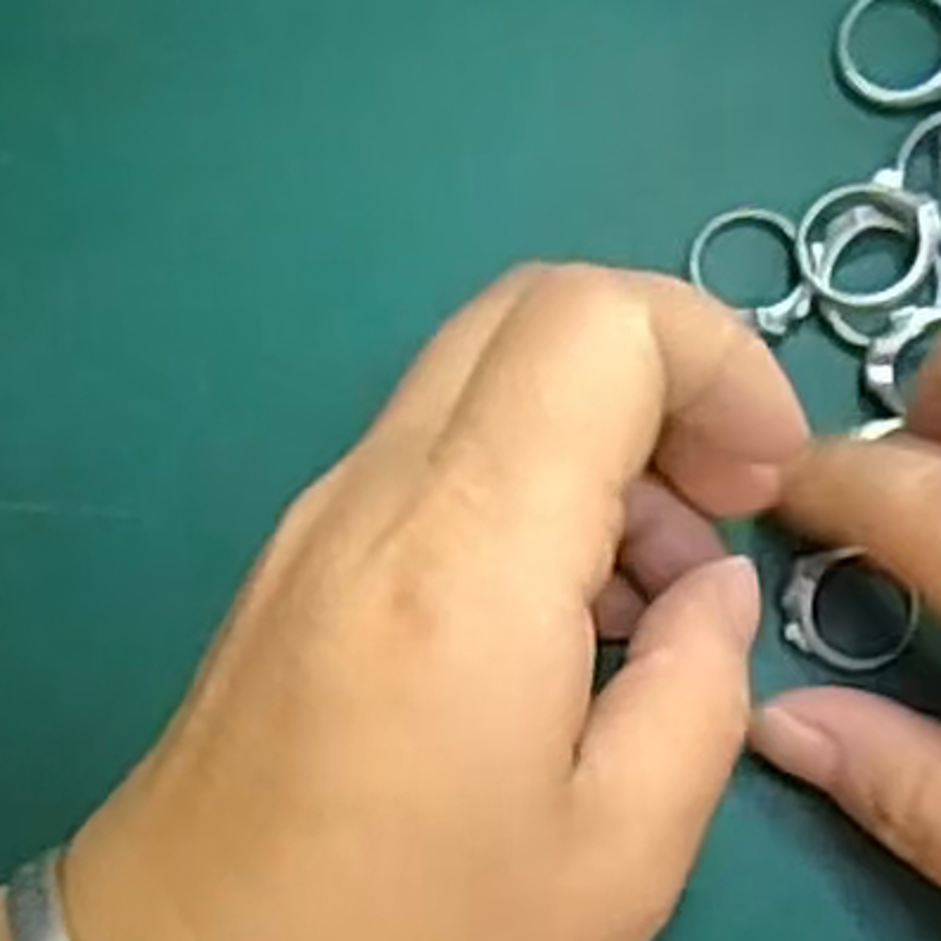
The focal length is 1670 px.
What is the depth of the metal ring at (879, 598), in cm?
26.5
